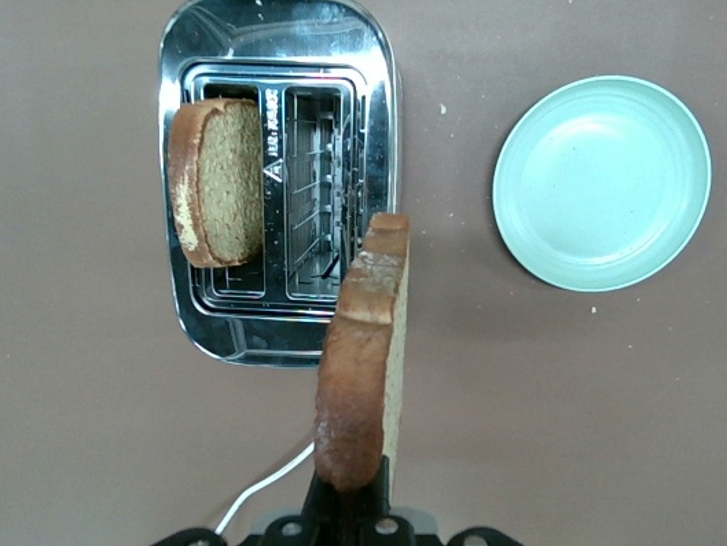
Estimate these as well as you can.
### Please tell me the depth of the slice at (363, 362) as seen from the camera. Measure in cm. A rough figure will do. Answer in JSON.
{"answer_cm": 14}

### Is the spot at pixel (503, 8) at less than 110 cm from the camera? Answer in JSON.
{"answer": true}

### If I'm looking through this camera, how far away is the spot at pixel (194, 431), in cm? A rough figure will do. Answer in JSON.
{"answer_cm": 61}

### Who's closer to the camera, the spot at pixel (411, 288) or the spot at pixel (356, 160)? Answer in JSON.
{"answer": "spot at pixel (356, 160)"}

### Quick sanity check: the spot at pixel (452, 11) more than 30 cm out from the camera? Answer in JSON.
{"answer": true}

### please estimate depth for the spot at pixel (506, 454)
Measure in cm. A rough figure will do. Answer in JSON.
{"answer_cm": 59}

